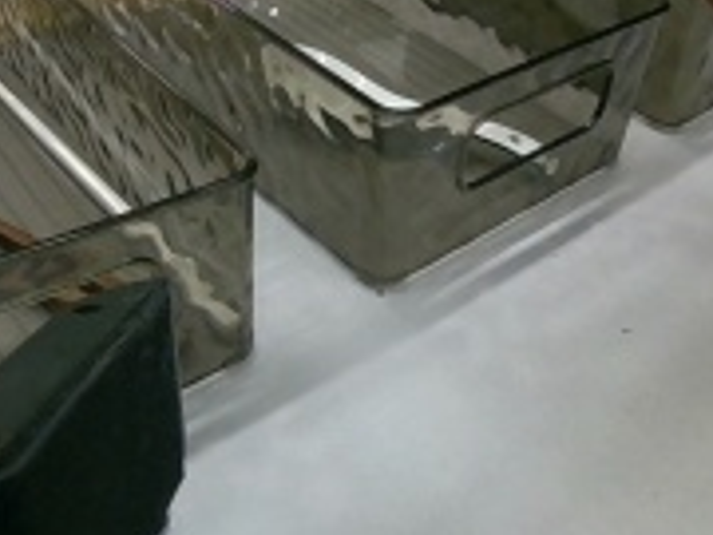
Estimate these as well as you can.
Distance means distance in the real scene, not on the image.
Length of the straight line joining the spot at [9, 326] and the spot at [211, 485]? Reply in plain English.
9cm

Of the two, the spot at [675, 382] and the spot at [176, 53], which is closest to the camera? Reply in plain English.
The closer one is the spot at [675, 382].

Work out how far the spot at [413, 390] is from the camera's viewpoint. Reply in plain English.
Somewhere near 28cm.

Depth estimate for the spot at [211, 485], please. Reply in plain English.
Roughly 25cm from the viewpoint.

